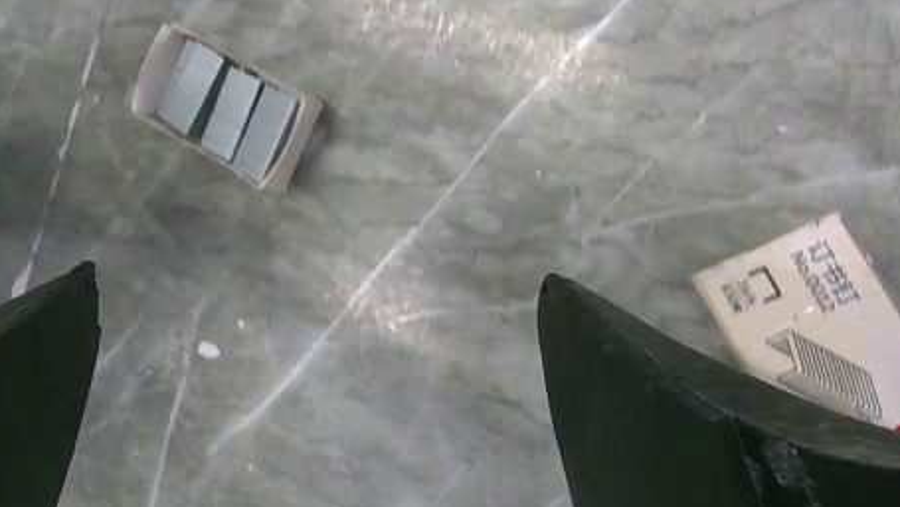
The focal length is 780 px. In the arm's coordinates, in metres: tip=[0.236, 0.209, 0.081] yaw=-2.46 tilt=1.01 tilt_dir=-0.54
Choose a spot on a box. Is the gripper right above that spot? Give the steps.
Box: pixel (800, 305)
Where the gripper would land: (451, 278)
Error right in the picture ≈ 0.082 m
Error up in the picture ≈ -0.002 m
Picture right, in the arm's axes = (cos(yaw), sin(yaw)) = (cos(-2.46), sin(-2.46)) = (-0.777, -0.630)
Picture up, in the arm's axes = (-sin(yaw), cos(yaw)) = (0.630, -0.777)
Move = error right · picture right + error up · picture up = 0.082 · (-0.777, -0.630) + (-0.002) · (0.630, -0.777) = (-0.065, -0.050) m
New position = tip + move = (0.236, 0.209) + (-0.065, -0.050) = (0.171, 0.159) m
Distance to move = √((-0.065)² + (-0.050)²) = 0.082 m
Lined up (within 0.02 m)? 0.082 ≥ 0.02, so no
